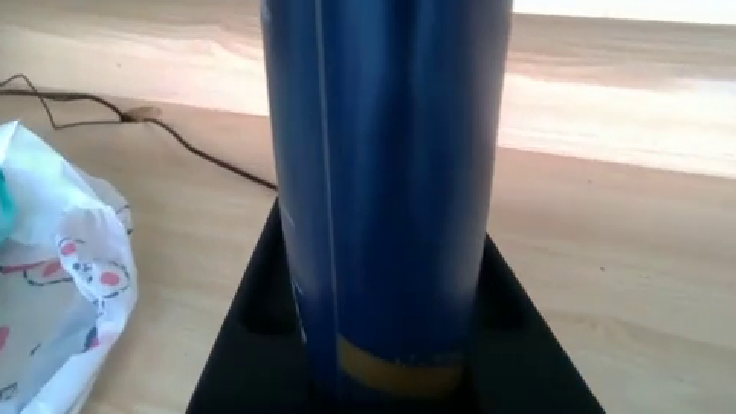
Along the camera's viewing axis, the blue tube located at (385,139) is 5 centimetres out.
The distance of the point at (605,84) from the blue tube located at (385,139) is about 49 centimetres.
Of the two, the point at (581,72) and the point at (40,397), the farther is the point at (581,72).
